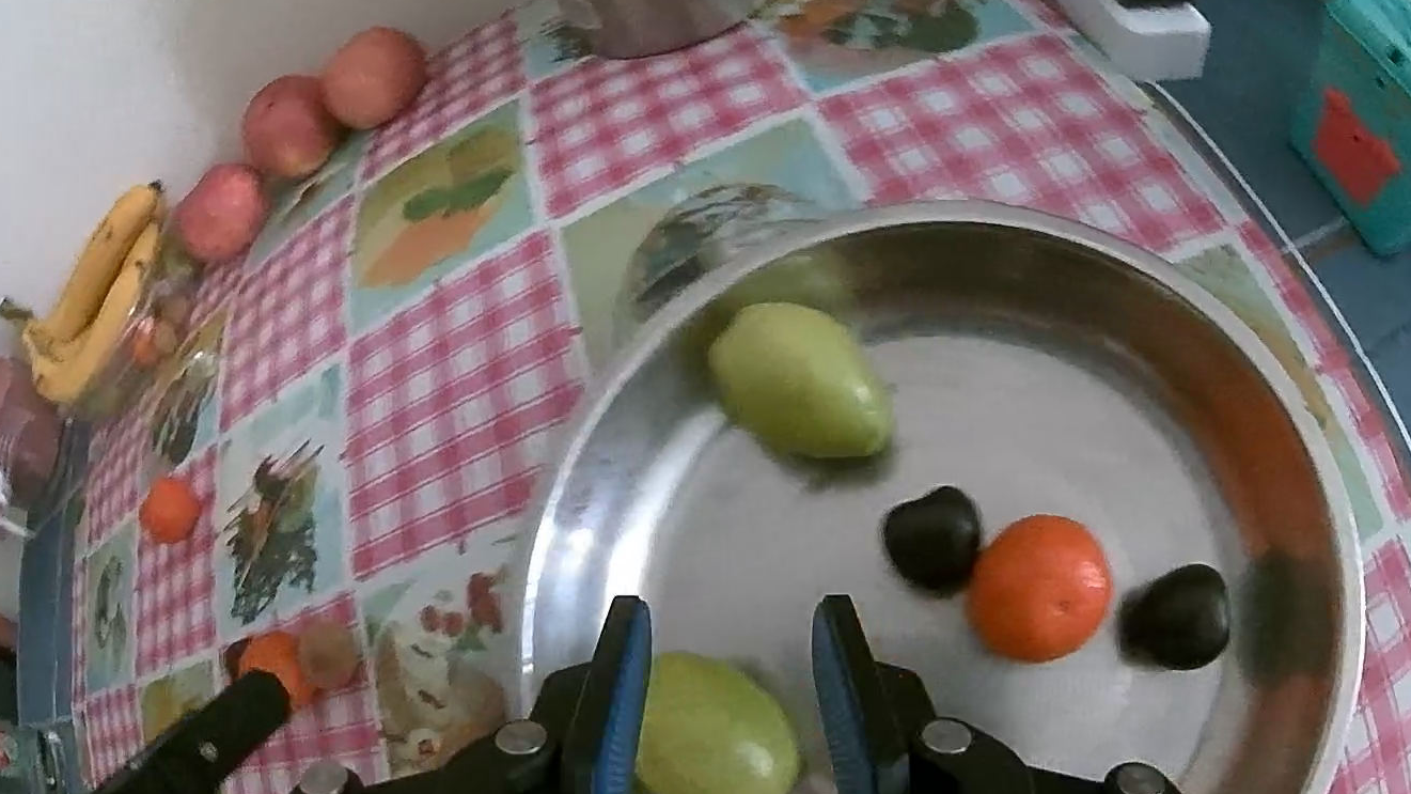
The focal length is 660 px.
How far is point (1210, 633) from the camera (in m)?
0.123
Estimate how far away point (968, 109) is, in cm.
21.8
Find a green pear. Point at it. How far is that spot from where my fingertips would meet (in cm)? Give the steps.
Where the fingertips would meet: pixel (731, 629), depth ≈ 12.9 cm
Green pear: pixel (796, 380), depth ≈ 16.6 cm
Forward = object depth - fingertip depth = 16.6 - 12.9 = 3.7 cm
Right of the fingertips ≈ 1.7 cm
Down from the fingertips ≈ -5.4 cm
Total distance = sqrt(forward^2 + right^2 + down^2) = sqrt(3.7^2 + 1.7^2 + (-5.4)^2) = 6.8 cm
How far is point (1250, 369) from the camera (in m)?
0.130
